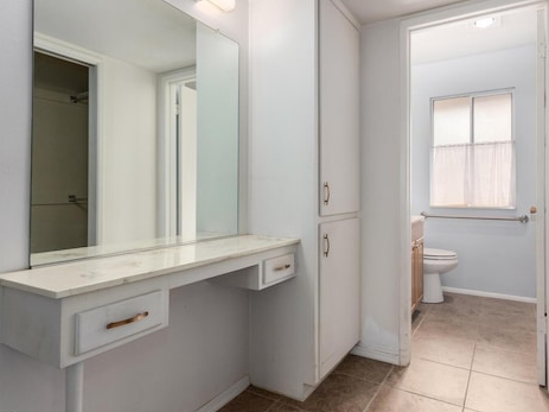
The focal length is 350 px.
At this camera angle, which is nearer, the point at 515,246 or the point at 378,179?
the point at 378,179

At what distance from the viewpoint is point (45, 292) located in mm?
987

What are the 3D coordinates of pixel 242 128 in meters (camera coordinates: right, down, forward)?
(-0.17, -0.44, 2.00)

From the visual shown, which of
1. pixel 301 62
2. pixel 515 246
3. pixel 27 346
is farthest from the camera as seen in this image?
pixel 515 246

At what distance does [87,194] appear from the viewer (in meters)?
1.40

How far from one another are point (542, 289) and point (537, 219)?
396mm

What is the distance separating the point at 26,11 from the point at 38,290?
88cm

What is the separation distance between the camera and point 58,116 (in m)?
1.29

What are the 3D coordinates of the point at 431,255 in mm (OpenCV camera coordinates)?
(1478, 466, 3140)

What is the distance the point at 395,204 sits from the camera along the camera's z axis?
2212 mm

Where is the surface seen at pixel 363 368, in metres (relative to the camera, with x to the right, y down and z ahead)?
(0.57, 1.02, 2.20)

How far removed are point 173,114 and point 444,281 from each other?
3.20 m

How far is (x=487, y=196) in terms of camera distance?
3.28 meters

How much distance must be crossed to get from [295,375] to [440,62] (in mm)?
3300

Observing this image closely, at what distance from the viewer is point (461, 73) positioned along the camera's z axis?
3333 millimetres

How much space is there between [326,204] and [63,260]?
3.92ft

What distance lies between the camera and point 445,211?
3.53 m

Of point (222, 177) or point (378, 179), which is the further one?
point (378, 179)

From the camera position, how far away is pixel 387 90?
7.22ft

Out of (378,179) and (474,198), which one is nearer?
(378,179)

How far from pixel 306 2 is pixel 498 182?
266 centimetres

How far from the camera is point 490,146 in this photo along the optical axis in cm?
325

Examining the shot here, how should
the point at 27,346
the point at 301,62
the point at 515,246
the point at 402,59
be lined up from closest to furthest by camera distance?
the point at 27,346, the point at 301,62, the point at 402,59, the point at 515,246
